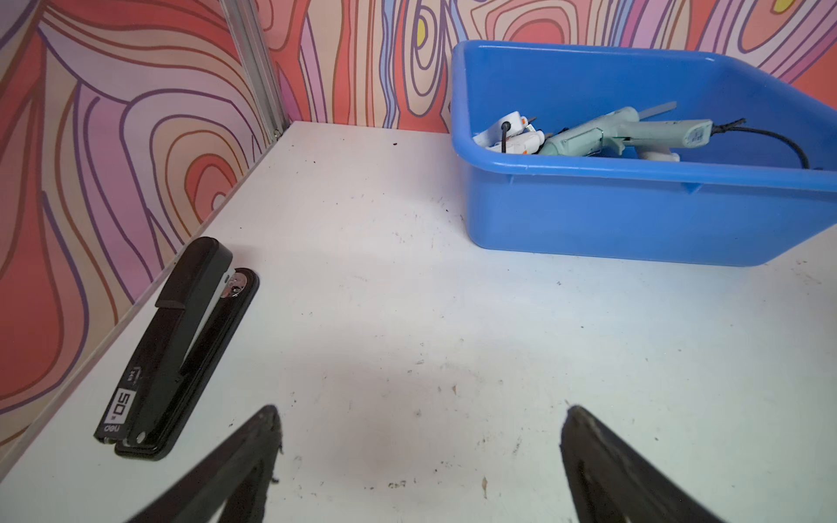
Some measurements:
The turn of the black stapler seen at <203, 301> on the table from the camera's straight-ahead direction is 5°.
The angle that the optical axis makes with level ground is 49°.
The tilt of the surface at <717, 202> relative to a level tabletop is 79°.
